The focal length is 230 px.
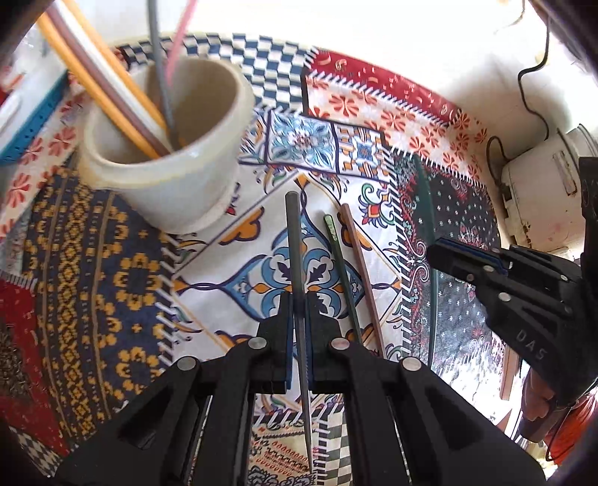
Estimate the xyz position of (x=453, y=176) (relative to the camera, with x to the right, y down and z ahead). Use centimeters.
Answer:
(22.8, -9.5, 27.6)

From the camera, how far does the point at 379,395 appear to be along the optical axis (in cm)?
5.3

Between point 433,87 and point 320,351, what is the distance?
14.55 inches

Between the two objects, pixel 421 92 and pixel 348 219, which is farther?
pixel 421 92

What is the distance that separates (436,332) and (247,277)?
0.201 meters

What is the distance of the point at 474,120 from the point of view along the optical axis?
27.3 cm

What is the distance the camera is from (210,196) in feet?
0.423

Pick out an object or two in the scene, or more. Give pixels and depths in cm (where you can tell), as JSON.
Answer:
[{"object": "patterned tablecloth", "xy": [93, 261]}, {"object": "dark green chopstick", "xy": [338, 257], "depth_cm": 18.2}, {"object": "cream cup", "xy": [179, 179], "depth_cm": 8.3}, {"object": "grey chopstick", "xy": [293, 239], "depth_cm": 12.1}]

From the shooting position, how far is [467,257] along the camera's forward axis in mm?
117

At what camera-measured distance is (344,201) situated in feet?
0.666

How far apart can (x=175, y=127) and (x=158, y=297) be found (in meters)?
0.115

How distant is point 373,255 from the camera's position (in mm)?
199

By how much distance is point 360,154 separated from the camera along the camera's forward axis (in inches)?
8.90

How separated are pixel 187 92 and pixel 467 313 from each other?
350mm

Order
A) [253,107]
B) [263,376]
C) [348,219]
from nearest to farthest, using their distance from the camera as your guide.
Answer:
[263,376] < [253,107] < [348,219]

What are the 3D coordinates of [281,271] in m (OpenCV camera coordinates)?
(-0.014, 0.023, 0.172)

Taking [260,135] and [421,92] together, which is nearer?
[260,135]

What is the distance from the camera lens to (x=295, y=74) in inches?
9.20
